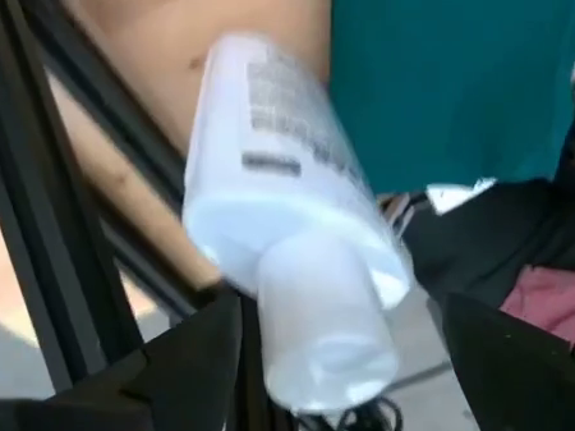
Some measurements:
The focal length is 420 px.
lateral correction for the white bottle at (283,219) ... left
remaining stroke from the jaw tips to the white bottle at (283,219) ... 1.7 cm
